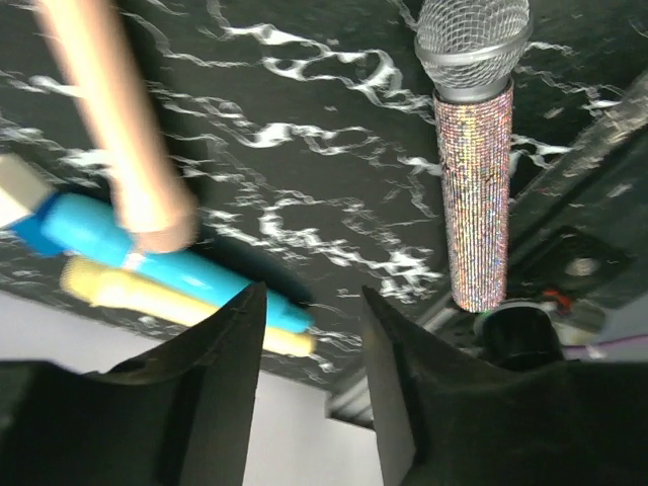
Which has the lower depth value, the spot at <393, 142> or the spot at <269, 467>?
The spot at <393, 142>
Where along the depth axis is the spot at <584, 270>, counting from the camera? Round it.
Roughly 32cm
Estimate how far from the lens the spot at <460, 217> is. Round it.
Roughly 25cm
